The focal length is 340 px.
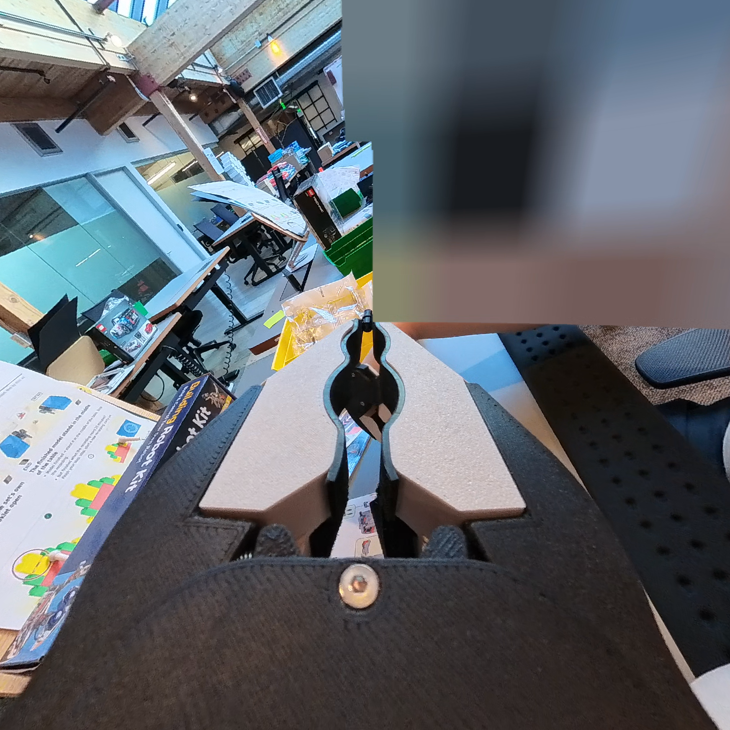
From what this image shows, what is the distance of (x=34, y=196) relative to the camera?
4.346 m

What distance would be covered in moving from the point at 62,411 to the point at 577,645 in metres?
0.624

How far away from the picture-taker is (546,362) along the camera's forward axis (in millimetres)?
463

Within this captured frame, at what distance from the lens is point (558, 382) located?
433mm

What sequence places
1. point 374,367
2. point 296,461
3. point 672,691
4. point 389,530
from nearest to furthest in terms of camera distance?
point 672,691, point 296,461, point 389,530, point 374,367

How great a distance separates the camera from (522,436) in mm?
80

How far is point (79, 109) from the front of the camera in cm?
470.4

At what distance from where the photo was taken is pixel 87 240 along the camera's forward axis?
15.753 ft

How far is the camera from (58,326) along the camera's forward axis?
155.6cm

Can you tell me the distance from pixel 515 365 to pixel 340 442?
495 mm

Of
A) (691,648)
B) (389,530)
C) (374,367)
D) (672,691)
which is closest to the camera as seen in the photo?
(672,691)

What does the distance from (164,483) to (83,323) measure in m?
4.958

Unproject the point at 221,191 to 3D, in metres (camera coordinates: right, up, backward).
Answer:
(-0.584, 0.712, -1.358)

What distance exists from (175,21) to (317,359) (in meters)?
7.256

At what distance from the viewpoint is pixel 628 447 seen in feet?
1.119

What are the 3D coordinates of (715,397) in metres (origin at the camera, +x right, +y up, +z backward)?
(0.993, -0.090, -0.942)

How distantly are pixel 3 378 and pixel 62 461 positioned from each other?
0.145 metres

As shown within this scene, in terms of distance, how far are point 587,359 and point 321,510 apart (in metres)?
0.470

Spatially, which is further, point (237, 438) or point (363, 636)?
point (237, 438)

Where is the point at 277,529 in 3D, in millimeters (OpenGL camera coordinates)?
(-16, -29, -62)

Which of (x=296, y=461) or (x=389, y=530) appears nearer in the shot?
(x=296, y=461)

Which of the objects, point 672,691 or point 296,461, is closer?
point 672,691

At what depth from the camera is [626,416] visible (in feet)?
1.191
